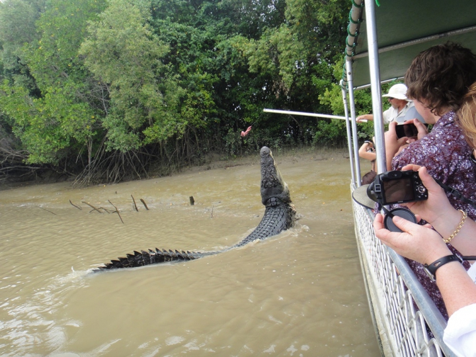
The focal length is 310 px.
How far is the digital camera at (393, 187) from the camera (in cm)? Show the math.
Endpoints: (367, 195), (425, 187)
True size ≈ 19.9 cm
Size in pixels = sqrt((425 - 367)^2 + (195 - 187)^2) = 59 px
Depth = focal length * true size / size in pixels = 310 * 19.9 / 59 = 104.6 cm
